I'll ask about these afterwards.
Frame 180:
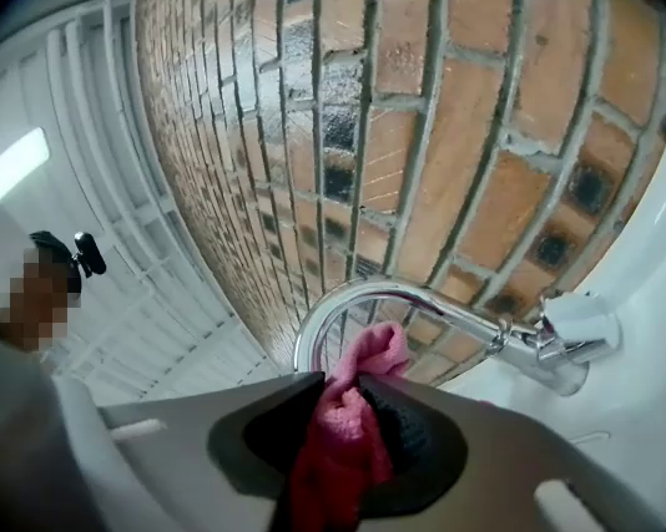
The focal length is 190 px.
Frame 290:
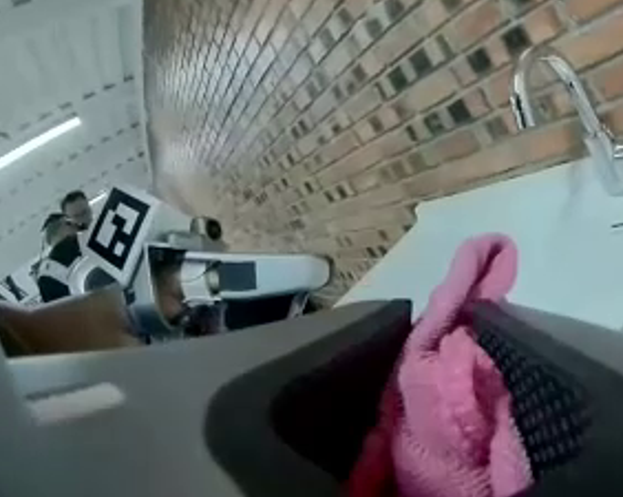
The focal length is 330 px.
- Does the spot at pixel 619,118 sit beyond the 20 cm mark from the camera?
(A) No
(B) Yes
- B
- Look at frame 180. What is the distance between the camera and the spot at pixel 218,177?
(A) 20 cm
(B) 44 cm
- B
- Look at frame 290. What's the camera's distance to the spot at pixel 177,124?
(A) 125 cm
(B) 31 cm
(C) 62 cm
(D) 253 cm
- D
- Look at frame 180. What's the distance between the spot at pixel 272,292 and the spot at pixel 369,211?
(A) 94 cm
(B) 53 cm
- B
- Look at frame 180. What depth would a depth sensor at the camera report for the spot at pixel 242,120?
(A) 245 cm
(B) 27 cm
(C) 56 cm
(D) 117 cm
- B
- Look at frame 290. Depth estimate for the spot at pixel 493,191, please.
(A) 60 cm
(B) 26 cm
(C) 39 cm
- A
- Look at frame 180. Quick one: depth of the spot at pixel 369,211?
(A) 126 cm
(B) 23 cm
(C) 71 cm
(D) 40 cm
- B
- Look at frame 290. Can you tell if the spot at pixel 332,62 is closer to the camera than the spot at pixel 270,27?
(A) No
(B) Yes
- B
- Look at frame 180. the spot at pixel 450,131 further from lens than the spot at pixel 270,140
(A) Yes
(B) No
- B
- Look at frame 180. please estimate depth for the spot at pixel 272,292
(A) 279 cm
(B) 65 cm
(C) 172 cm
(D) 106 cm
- B
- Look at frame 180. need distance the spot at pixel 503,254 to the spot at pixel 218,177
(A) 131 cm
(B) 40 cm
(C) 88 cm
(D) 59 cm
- D
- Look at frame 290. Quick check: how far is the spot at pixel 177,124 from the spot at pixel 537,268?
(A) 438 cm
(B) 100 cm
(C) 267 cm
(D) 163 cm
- C
